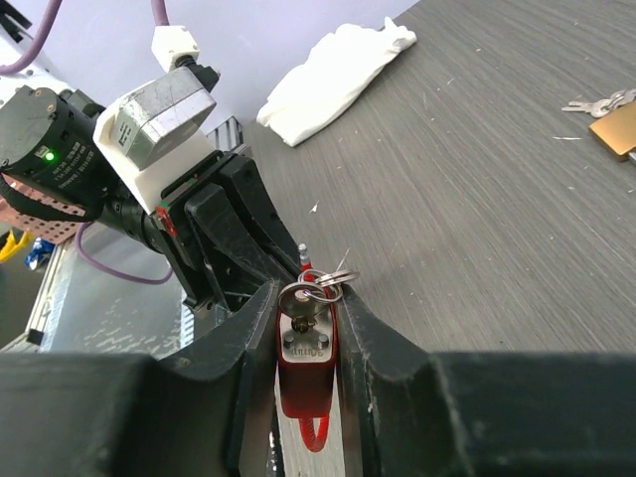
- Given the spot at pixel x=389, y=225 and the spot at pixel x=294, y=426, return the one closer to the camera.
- Should be the spot at pixel x=294, y=426.
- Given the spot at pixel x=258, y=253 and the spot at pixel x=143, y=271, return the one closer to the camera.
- Should be the spot at pixel x=258, y=253.
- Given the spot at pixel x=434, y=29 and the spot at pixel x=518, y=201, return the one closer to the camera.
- Should be the spot at pixel x=518, y=201.
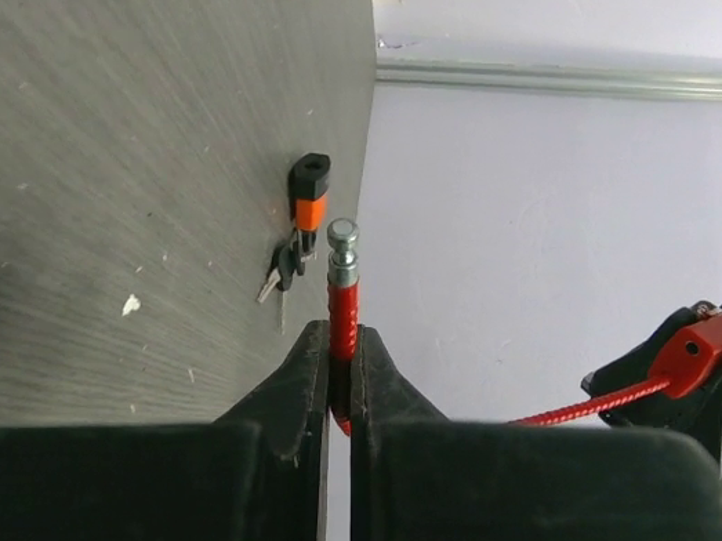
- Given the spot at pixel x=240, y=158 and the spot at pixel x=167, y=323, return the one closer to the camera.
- Should be the spot at pixel x=167, y=323.
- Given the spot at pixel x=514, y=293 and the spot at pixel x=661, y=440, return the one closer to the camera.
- Should be the spot at pixel x=661, y=440.
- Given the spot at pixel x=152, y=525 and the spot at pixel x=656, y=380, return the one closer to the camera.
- Should be the spot at pixel x=152, y=525.
